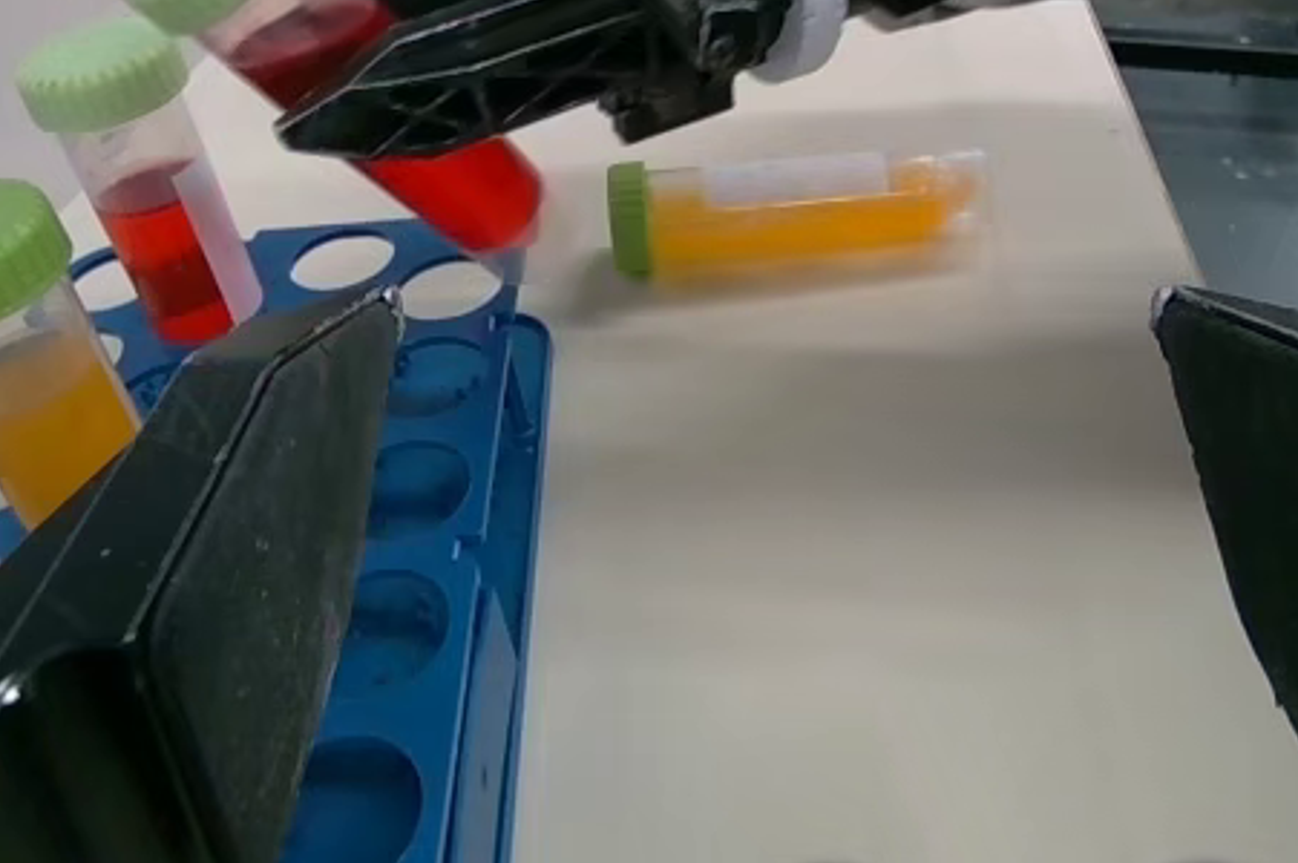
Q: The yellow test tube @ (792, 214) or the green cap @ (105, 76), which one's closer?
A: The green cap
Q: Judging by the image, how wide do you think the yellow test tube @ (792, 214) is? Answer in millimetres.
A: 37 mm
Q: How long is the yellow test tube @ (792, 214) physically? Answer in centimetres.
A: 11 cm
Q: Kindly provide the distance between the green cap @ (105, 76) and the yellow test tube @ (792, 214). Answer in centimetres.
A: 19 cm
